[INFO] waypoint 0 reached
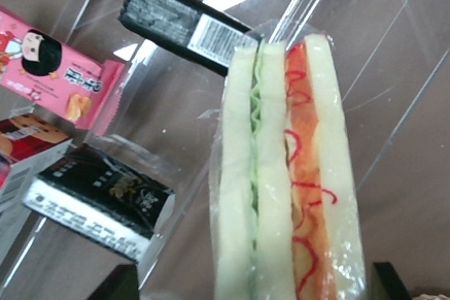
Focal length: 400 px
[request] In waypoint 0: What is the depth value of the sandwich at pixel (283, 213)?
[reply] 142 millimetres.
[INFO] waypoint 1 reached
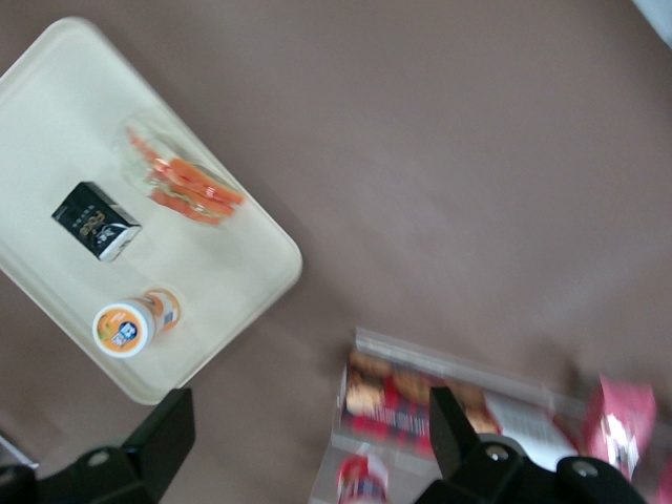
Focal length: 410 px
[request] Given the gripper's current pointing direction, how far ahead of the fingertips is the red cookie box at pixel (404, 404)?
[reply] 197 millimetres.
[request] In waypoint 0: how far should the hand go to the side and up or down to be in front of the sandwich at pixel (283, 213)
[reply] Right 10 millimetres, then up 25 millimetres.
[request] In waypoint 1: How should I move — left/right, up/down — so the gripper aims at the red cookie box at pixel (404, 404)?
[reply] Right 66 millimetres, then down 109 millimetres.
